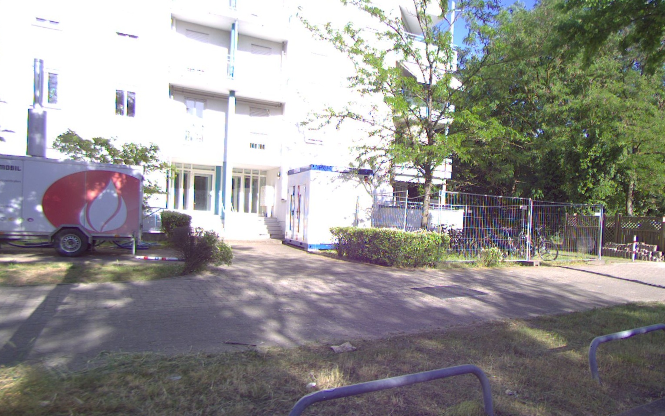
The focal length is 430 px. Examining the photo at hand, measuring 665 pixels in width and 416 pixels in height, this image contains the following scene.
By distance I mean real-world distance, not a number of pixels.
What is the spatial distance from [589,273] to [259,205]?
53.1ft

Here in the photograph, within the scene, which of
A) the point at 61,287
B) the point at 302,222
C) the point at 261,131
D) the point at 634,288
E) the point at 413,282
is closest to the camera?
the point at 61,287

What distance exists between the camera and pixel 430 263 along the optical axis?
11.0 m

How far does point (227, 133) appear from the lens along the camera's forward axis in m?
18.7

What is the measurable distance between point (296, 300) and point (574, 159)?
20.0 m

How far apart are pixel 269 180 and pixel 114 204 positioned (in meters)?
12.1

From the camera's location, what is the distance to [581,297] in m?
7.80

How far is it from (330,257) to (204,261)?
14.3ft

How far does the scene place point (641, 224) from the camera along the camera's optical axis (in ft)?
56.5

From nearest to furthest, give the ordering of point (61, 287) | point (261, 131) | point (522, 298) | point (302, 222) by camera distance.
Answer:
point (61, 287) < point (522, 298) < point (302, 222) < point (261, 131)

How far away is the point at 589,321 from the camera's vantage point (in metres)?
5.97

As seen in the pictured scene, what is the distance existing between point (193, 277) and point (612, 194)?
929 inches

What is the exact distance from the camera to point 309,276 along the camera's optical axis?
834cm

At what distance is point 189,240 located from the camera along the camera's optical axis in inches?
335

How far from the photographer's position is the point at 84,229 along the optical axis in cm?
989

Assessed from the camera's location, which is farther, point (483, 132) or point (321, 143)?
point (321, 143)

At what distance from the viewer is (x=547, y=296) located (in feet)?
25.3

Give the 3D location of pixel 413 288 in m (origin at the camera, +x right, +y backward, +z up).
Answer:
(1.49, -7.73, -1.43)

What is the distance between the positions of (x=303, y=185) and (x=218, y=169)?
7924mm

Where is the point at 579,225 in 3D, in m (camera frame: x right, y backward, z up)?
(11.81, -19.83, -0.77)

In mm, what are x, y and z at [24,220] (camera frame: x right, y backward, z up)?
(-6637, -9505, -273)

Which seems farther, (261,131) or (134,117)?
(261,131)

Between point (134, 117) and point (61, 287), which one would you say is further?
point (134, 117)
